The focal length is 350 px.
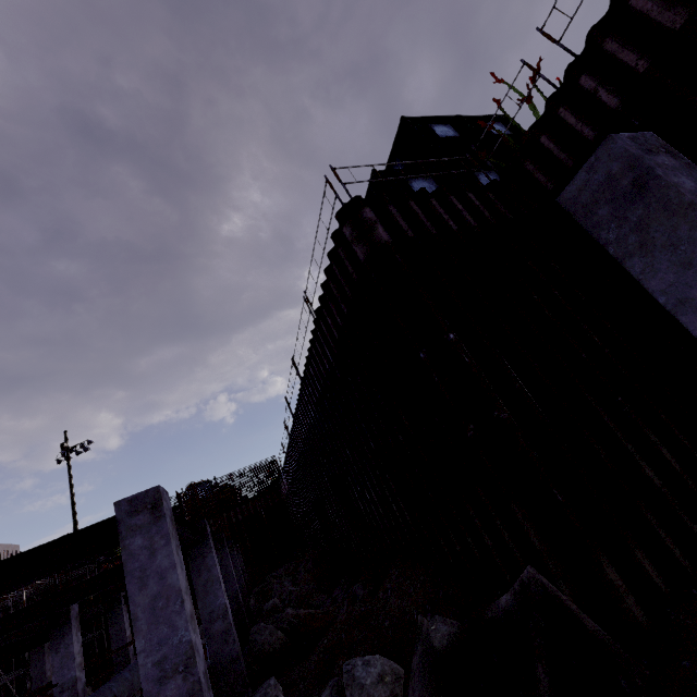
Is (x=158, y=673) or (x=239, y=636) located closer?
(x=158, y=673)

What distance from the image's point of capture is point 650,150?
2762 millimetres

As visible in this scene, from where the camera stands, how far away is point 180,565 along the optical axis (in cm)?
502

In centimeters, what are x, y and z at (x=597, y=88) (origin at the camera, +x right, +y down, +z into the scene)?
(412, -430, 577)

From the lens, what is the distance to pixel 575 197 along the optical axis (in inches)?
122

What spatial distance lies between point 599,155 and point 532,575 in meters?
3.37

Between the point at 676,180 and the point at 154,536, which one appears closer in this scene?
the point at 676,180

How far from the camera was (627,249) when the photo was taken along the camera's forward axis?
2.86 metres

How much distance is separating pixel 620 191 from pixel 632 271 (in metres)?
0.65

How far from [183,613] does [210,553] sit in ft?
16.6

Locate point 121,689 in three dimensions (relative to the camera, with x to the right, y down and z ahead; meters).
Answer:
(-5.72, 8.60, 8.78)

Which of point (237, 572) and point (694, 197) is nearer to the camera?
point (694, 197)

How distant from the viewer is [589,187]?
2988 millimetres

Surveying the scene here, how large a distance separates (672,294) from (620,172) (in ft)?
3.42

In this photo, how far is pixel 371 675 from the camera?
502cm

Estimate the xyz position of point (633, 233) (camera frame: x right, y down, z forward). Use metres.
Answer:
(2.29, -0.92, 2.80)

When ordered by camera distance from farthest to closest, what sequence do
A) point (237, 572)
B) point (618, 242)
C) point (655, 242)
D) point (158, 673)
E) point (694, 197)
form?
point (237, 572) > point (158, 673) > point (618, 242) > point (655, 242) > point (694, 197)

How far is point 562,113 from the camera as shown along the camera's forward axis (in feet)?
20.8

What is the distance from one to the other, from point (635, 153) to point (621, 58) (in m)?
4.52

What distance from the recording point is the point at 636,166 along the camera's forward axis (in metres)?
2.67

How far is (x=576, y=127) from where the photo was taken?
6.19 m

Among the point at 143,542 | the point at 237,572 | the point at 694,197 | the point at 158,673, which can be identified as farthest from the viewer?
the point at 237,572

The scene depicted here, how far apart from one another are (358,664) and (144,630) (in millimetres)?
3074
